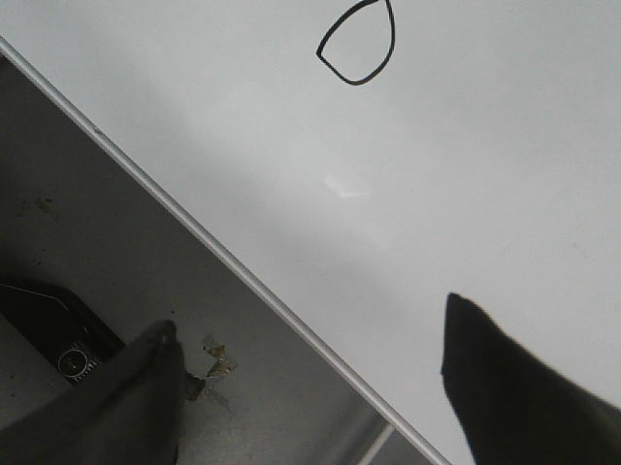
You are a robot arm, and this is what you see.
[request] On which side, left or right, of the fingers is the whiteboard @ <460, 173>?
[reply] Right
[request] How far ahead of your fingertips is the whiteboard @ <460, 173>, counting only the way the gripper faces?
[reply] 23 cm
